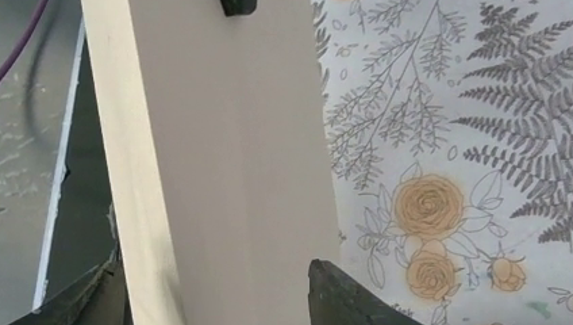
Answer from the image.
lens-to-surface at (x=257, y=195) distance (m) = 0.202
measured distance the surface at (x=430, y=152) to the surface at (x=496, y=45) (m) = 0.079
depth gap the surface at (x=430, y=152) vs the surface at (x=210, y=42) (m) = 0.190
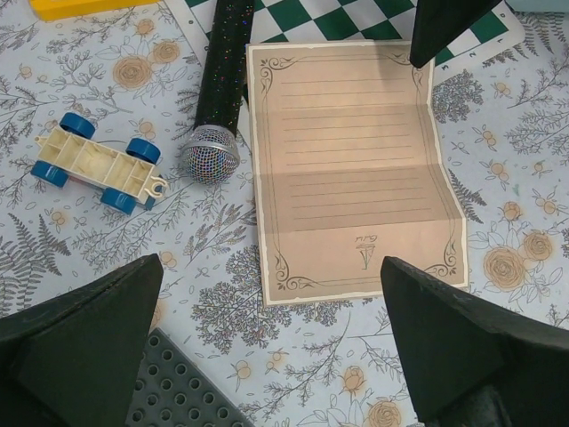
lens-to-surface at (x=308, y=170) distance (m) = 0.369
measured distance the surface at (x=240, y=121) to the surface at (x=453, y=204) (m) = 0.216
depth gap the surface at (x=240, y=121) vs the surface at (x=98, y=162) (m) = 0.058
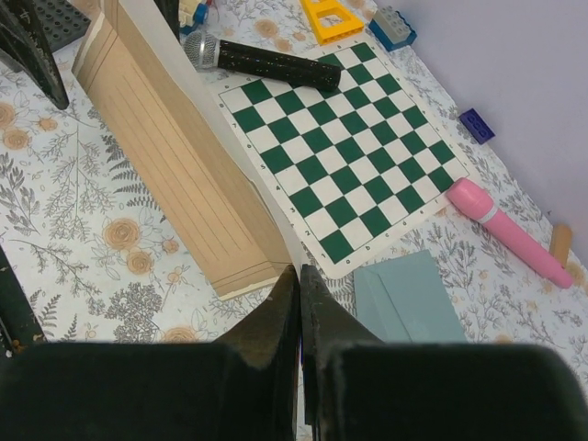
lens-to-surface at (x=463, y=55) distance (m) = 0.659
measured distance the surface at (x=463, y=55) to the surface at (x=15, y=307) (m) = 0.728
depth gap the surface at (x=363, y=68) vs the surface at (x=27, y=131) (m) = 0.182
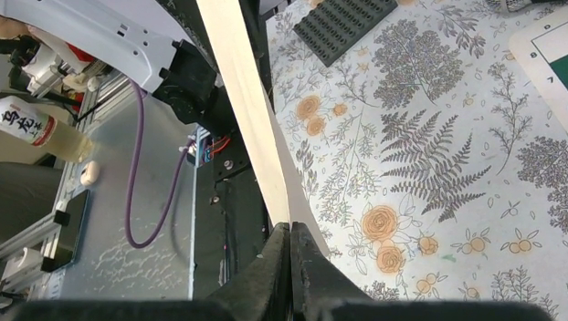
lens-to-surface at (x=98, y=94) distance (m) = 1.079
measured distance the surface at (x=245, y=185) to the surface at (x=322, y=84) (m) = 0.179
